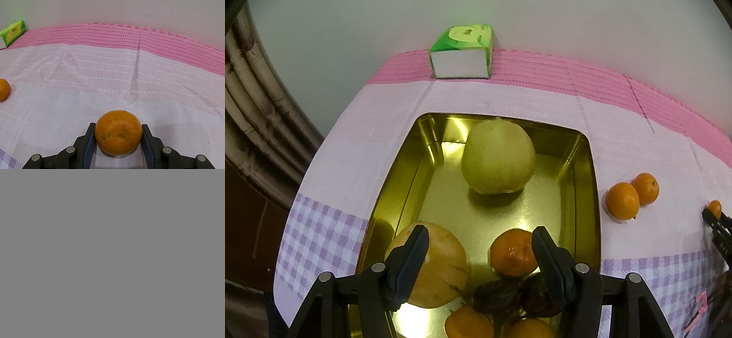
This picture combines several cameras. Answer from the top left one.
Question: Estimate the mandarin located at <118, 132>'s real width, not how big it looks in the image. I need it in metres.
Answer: 0.041 m

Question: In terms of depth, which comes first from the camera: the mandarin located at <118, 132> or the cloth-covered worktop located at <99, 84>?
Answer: the mandarin

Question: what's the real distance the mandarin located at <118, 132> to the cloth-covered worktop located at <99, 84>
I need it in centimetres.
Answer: 8.9 cm

